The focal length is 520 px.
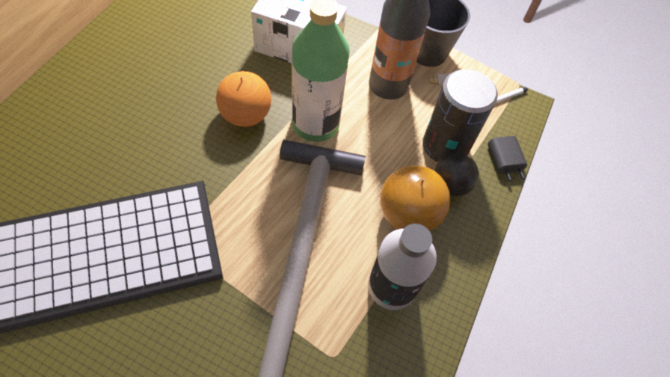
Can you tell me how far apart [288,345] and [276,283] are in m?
0.08

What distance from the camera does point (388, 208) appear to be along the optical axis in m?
0.61

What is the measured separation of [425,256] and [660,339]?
3.442 ft

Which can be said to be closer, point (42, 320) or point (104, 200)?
point (42, 320)

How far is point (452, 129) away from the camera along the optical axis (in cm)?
63.5

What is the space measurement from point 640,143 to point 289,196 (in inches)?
51.50

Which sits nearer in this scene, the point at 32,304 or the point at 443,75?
the point at 32,304

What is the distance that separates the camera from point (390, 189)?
0.60 m

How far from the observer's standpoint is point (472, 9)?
1.77 metres

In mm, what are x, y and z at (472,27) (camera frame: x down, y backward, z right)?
(-537, -1730, 458)

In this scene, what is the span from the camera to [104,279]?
577mm

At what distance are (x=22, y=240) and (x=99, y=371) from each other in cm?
17.8

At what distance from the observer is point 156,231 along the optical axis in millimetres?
610

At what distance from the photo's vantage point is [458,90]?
611 mm

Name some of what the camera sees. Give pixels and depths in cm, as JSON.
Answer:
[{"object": "bottle", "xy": [402, 266], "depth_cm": 51.0}, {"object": "cup", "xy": [441, 40], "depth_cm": 73.3}, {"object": "pen", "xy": [511, 94], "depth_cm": 76.7}]

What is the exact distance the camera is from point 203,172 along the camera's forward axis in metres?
0.67

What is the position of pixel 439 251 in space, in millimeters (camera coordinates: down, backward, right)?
(78, -640, 129)

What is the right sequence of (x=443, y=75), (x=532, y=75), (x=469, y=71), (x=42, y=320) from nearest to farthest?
(x=42, y=320), (x=469, y=71), (x=443, y=75), (x=532, y=75)
